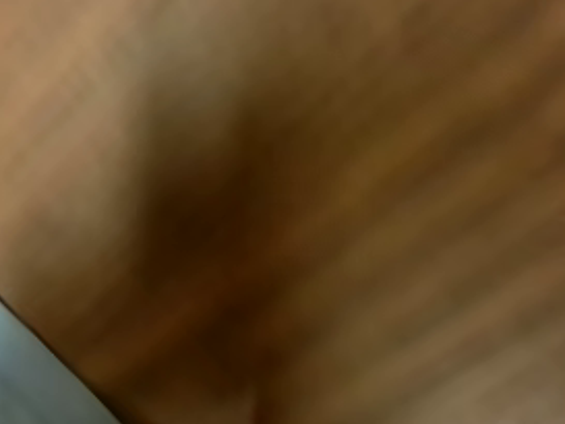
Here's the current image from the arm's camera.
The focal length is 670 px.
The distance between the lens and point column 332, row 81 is 0.098 metres.
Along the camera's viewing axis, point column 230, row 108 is 0.097 metres out.
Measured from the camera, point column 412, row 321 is 0.104 metres away.
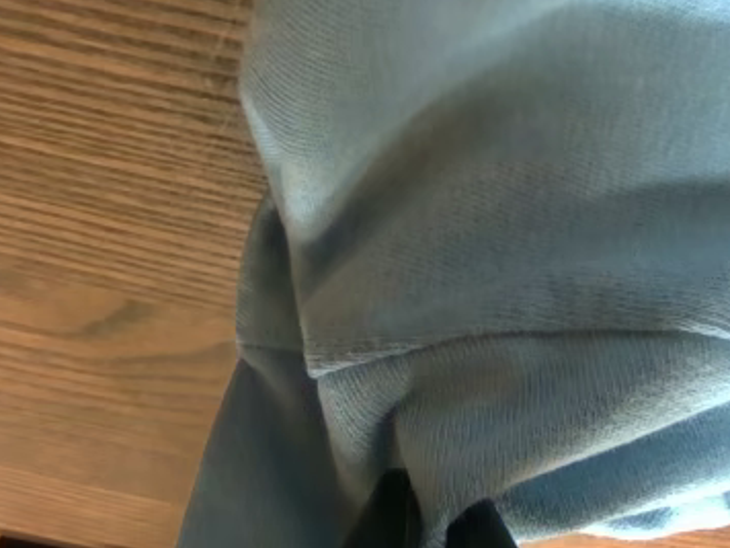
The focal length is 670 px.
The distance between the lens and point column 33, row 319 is 0.175 metres.
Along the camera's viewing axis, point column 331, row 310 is 0.111 metres out.
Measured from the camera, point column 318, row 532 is 0.121 metres away.
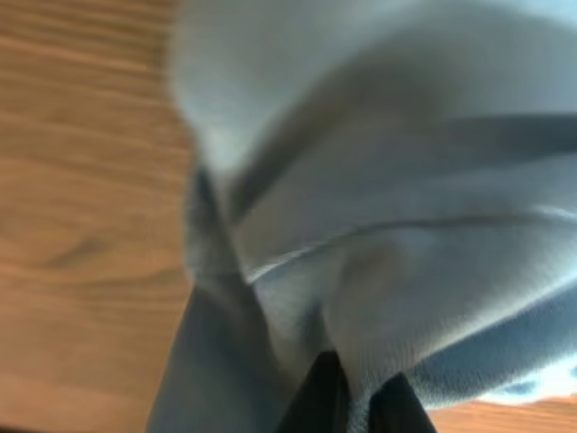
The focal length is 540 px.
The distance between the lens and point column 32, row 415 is 0.300 metres.
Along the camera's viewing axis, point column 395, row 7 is 0.088 metres out.
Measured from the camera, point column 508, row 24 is 0.087 metres away.
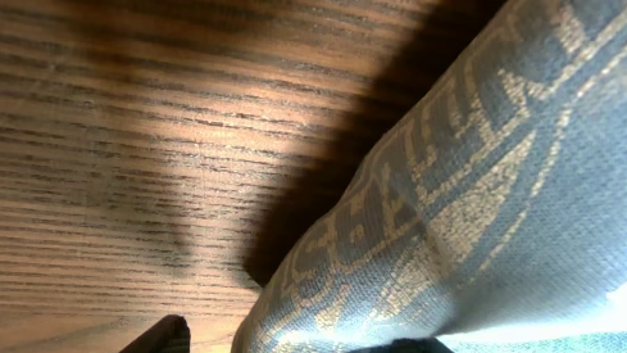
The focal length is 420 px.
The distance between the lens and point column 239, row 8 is 0.063 metres.
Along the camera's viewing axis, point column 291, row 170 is 0.084 metres out.
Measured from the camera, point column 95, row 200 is 0.082 metres away.
